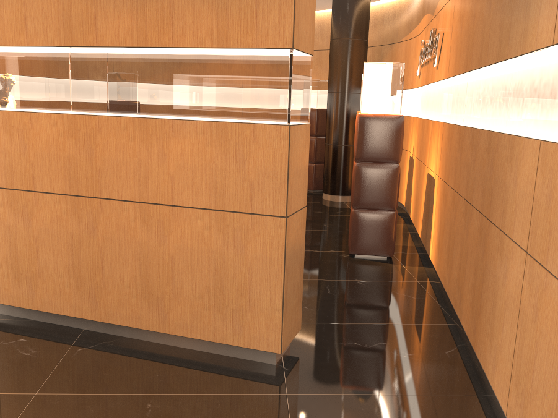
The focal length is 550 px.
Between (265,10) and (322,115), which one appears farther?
(322,115)

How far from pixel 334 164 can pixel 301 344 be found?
567cm

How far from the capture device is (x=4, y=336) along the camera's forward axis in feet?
11.9

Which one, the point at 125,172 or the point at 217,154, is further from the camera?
the point at 125,172

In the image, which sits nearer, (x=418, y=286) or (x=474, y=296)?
(x=474, y=296)

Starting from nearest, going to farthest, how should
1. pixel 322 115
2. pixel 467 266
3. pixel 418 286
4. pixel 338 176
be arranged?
pixel 467 266
pixel 418 286
pixel 338 176
pixel 322 115

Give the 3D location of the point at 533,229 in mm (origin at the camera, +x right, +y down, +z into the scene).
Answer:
(1135, 92, 2428)

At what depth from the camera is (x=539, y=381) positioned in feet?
7.33

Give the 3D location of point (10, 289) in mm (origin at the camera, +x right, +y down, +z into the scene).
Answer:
(-1863, 560, 3840)

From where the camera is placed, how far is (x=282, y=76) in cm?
297

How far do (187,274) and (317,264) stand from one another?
2.30 m

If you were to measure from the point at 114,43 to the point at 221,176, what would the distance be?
102 cm

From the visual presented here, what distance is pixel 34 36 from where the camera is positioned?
343 centimetres

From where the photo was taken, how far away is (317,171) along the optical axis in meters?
9.89

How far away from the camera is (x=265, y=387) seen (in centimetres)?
307

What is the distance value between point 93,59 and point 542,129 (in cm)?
252

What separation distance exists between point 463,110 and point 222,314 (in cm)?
243

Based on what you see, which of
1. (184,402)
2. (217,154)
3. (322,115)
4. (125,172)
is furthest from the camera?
(322,115)

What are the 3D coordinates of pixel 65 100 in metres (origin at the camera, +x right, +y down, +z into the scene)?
(-1.33, -0.68, 3.44)

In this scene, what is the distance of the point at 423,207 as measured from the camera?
244 inches

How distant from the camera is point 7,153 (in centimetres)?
364

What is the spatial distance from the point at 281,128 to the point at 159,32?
908 millimetres

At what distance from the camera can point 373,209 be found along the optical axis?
18.5 ft
